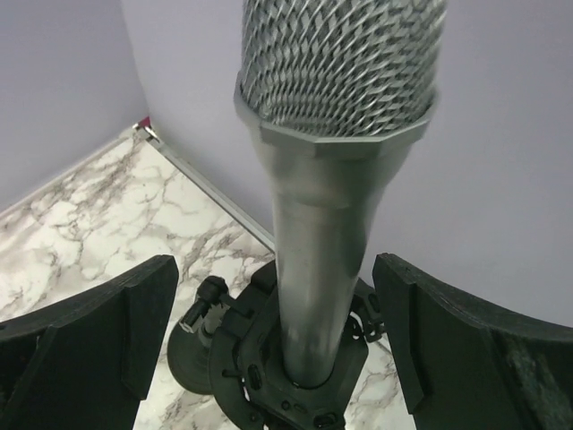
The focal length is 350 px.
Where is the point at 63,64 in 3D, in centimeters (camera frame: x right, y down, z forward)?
(-27.4, -18.4, 42.2)

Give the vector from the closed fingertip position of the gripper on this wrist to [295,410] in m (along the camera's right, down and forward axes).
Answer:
(0.009, 0.071, 0.014)

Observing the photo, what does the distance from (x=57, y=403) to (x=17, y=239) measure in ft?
1.662

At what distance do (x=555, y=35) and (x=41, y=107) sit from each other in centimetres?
51.9

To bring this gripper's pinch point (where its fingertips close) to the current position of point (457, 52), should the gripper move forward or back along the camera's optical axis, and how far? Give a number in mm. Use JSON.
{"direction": "forward", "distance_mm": 77}

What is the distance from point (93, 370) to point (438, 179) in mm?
286

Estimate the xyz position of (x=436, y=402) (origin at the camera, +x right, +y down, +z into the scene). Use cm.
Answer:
(3.8, 4.8, 8.9)

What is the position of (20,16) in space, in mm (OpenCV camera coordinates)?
(-273, -204, 354)

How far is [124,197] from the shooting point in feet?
1.713

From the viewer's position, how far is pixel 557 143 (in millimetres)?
222

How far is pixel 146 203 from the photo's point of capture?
0.524 metres

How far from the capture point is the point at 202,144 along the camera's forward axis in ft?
1.760

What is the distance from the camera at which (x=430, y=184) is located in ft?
1.012

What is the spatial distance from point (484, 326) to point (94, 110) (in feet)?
1.858

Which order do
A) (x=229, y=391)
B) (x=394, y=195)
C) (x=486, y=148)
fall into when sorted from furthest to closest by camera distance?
(x=394, y=195) > (x=486, y=148) > (x=229, y=391)

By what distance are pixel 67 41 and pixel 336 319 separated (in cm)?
45.5

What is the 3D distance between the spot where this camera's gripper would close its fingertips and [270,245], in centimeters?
38.7

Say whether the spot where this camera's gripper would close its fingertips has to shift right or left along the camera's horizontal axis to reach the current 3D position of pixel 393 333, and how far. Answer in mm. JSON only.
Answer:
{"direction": "right", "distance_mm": 44}

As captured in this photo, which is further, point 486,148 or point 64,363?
point 486,148

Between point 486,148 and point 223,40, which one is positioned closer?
point 486,148

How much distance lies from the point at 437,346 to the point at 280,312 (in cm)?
8.5

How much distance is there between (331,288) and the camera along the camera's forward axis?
0.128 metres

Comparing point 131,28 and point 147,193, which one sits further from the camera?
point 147,193

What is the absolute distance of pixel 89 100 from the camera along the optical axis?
19.15 inches

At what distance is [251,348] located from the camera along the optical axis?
17.8 centimetres

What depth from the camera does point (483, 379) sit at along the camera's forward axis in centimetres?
6.7

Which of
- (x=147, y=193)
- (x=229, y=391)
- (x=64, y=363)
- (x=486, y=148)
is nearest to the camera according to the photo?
(x=64, y=363)
